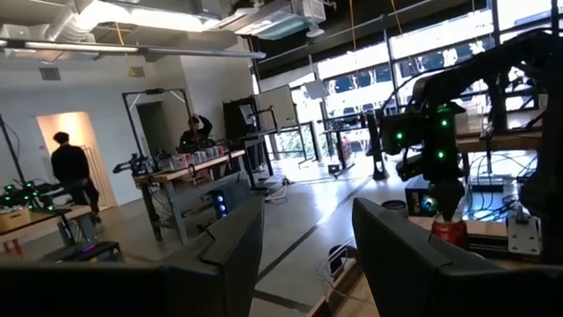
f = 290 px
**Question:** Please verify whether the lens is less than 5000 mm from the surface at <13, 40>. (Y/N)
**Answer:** Y.

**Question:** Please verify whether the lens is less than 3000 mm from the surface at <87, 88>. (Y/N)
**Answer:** N.

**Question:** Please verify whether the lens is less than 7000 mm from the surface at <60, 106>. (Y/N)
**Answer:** Y.

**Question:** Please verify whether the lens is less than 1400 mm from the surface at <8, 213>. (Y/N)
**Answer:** N.

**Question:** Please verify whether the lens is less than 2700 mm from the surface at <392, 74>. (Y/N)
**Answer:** N.

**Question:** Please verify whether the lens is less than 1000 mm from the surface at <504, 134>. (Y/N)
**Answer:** N.

